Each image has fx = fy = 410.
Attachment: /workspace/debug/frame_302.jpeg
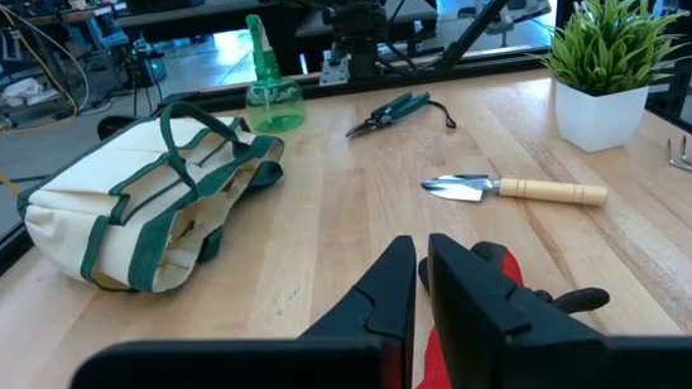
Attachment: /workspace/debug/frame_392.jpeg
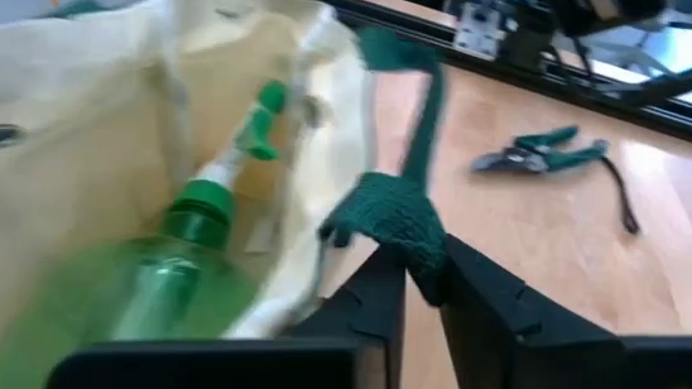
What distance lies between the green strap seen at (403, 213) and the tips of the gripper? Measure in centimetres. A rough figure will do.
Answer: Around 2 cm to the green strap seen at (403, 213).
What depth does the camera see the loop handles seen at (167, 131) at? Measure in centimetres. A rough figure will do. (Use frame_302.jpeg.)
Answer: That's 36 cm.
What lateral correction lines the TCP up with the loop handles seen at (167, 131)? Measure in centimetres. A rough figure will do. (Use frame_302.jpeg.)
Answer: 20 cm left.
